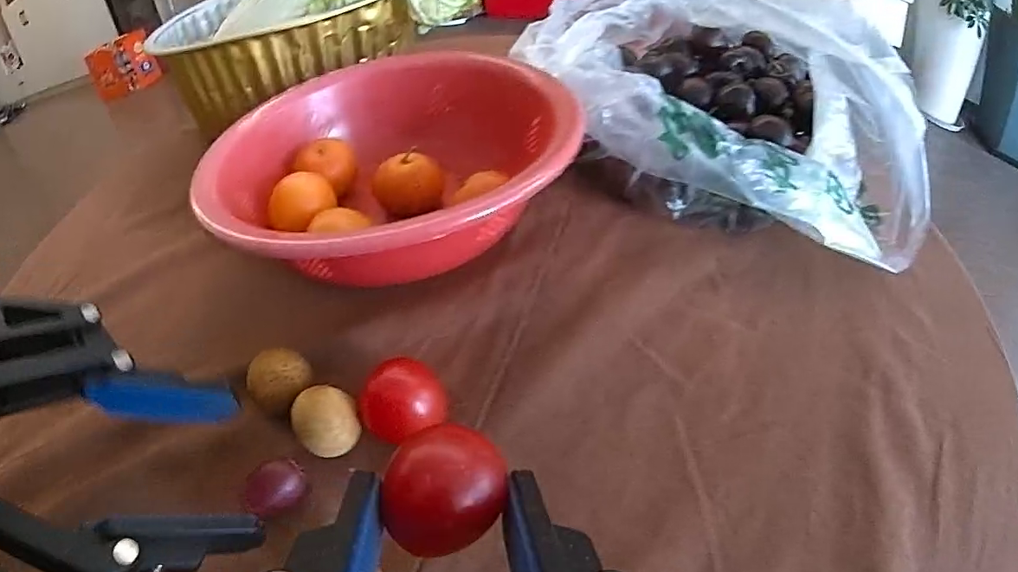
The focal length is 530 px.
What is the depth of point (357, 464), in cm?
18.9
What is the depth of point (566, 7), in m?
0.285
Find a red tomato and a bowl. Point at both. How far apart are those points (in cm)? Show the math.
Red tomato: pixel (446, 479), depth ≈ 10.8 cm
Bowl: pixel (474, 112), depth ≈ 29.1 cm
Gap across the image ≈ 16.9 cm
Depth gap = 29.1 - 10.8 = 18.3 cm
Distance = √(gap across the image² + depth gap²) = √(16.9² + 18.3²) = 24.9 cm
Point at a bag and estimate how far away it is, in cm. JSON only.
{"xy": [854, 190], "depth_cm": 22.3}
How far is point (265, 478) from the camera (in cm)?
17.5
